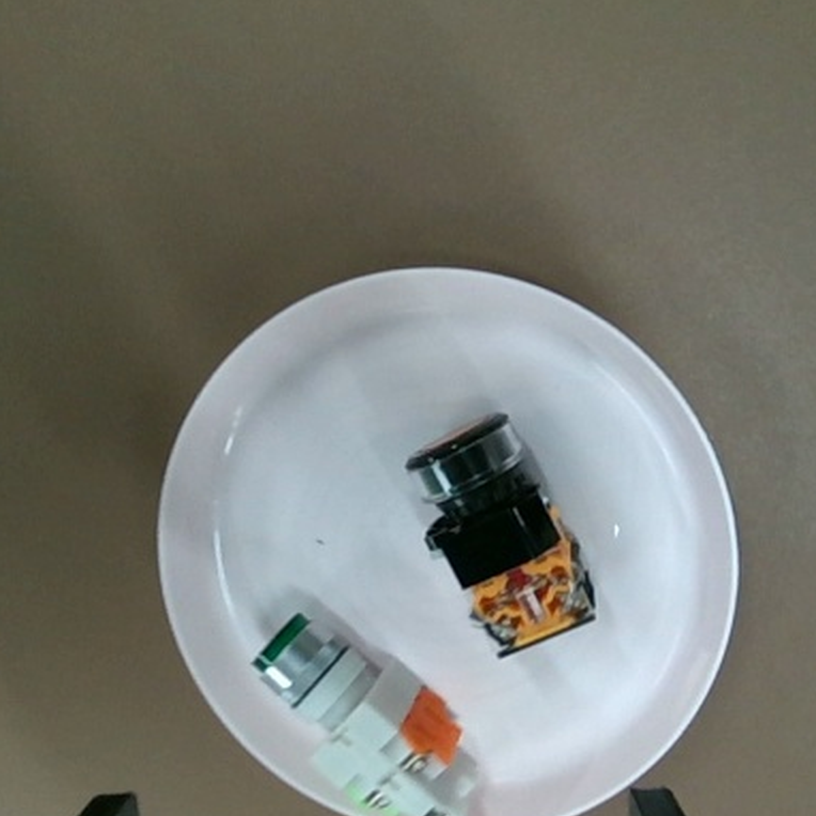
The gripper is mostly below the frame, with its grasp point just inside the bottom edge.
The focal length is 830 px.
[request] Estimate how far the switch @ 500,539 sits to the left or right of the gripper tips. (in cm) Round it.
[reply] 3cm to the right
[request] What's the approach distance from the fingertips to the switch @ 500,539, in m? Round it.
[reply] approx. 0.08m
